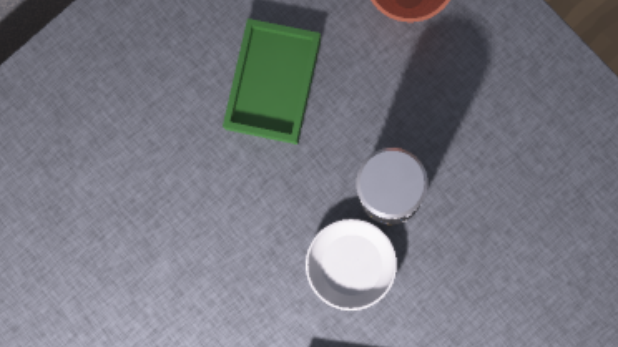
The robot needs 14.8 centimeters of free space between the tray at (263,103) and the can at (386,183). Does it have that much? no
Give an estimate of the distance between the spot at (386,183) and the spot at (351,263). 14.0 centimeters
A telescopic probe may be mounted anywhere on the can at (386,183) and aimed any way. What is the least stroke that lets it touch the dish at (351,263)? 0.7 centimeters
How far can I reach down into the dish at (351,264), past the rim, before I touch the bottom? 2.1 centimeters
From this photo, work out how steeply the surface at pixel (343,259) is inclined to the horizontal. 0 deg
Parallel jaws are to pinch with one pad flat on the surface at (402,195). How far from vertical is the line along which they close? 0 deg
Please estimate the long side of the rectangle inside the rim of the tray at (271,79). 11.8 centimeters
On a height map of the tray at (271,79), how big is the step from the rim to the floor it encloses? 1.2 centimeters
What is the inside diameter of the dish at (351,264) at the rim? 9.9 centimeters
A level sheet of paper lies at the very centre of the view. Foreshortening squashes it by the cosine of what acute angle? 10 deg
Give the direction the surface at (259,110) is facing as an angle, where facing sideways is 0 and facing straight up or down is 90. 90 deg
